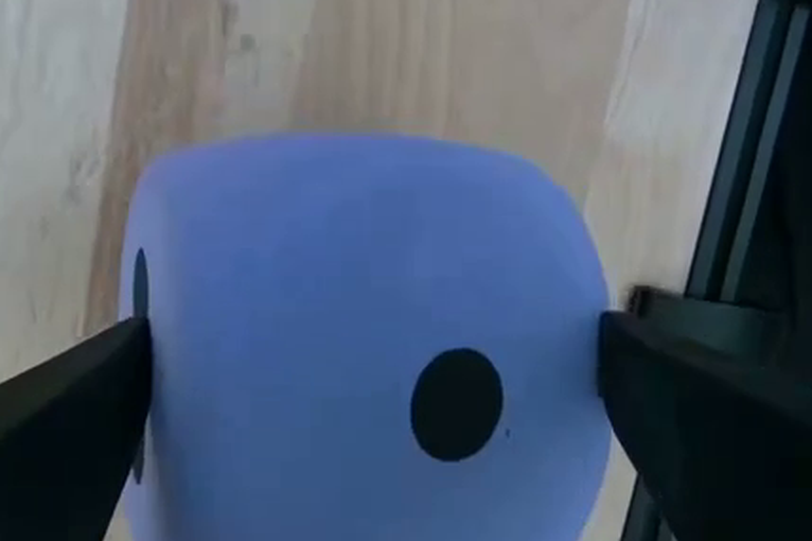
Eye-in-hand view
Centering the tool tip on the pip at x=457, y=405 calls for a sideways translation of 12 millimeters to the right.
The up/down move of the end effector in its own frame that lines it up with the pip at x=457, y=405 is 3 millimeters down.
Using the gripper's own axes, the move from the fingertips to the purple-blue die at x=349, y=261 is 5 millimeters to the left, 19 millimeters up and 11 millimeters back.
